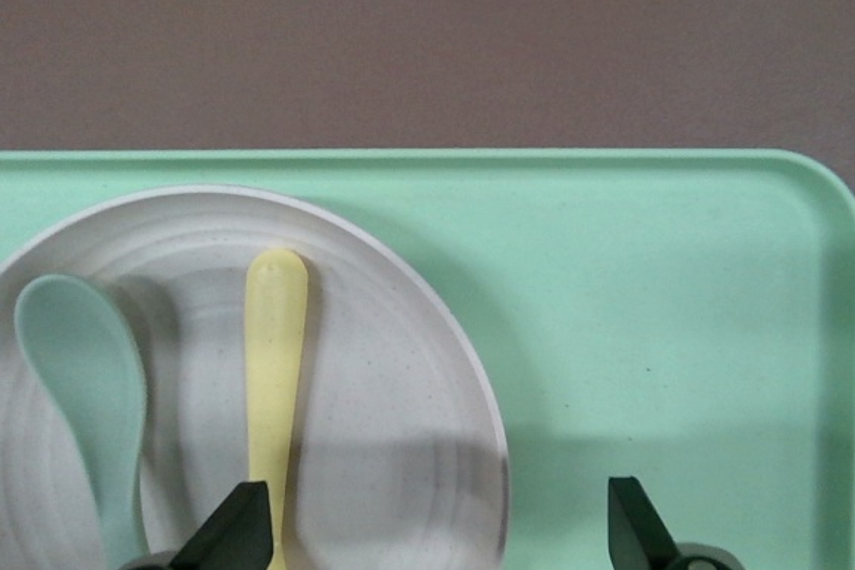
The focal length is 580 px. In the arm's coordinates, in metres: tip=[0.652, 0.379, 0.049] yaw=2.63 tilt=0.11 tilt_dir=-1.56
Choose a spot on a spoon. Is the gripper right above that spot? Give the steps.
Spoon: at (74, 334)
Where the gripper would land: (453, 447)
Gap right in the image ≈ -0.126 m
Gap up in the image ≈ 0.043 m
Image right, in the arm's axes = (cos(yaw), sin(yaw)) = (cos(2.63), sin(2.63)) = (-0.872, 0.490)
Image up, in the arm's axes = (-sin(yaw), cos(yaw)) = (-0.490, -0.872)
Move = gap right * image right + gap up * image up = -0.126 * (-0.872, 0.490) + 0.043 * (-0.490, -0.872) = (0.089, -0.099) m
New position = tip + move = (0.652, 0.379) + (0.089, -0.099) = (0.741, 0.280) m
Distance to move = sqrt(0.089^2 + (-0.099)^2) = 0.133 m
Lined up (within 0.02 m)? 0.133 >= 0.02, so no
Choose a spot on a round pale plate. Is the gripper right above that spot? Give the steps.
Round pale plate: at (397, 486)
Where the gripper would land: (453, 447)
Gap right in the image ≈ -0.021 m
Gap up in the image ≈ -0.015 m
Image right, in the arm's axes = (cos(yaw), sin(yaw)) = (cos(2.63), sin(2.63)) = (-0.872, 0.490)
Image up, in the arm's axes = (-sin(yaw), cos(yaw)) = (-0.490, -0.872)
Move = gap right * image right + gap up * image up = -0.021 * (-0.872, 0.490) + (-0.015) * (-0.490, -0.872) = (0.026, 0.003) m
New position = tip + move = (0.652, 0.379) + (0.026, 0.003) = (0.678, 0.382) m
Distance to move = sqrt(0.026^2 + 0.003^2) = 0.026 m
Lined up (within 0.02 m)? 0.026 >= 0.02, so no
